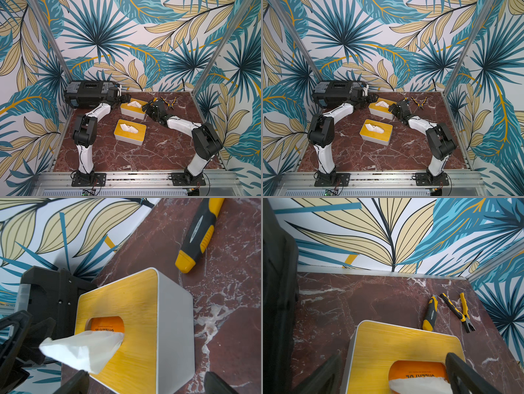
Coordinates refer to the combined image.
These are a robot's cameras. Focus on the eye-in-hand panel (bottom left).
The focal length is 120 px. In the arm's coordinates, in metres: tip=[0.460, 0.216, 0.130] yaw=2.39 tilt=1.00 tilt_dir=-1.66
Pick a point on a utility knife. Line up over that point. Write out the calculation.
Utility knife: at (198, 234)
Spot straight below the gripper: (163, 373)
Offset right in the image ≈ 0.025 m
Offset up in the image ≈ 0.165 m
Image right, in the arm's axes = (cos(yaw), sin(yaw)) = (cos(2.39), sin(2.39)) = (-0.731, 0.683)
Image up, in the arm's axes = (-sin(yaw), cos(yaw)) = (-0.683, -0.731)
Move = offset right × image right + offset up × image up = 0.025 × (-0.731, 0.683) + 0.165 × (-0.683, -0.731) = (-0.131, -0.104) m
Goal = tip + move = (0.460, 0.216) + (-0.131, -0.104) = (0.329, 0.112) m
Distance to move = √((-0.131)² + (-0.104)²) = 0.167 m
Lined up before the move (within 0.02 m)? 0.167 ≥ 0.02, so no
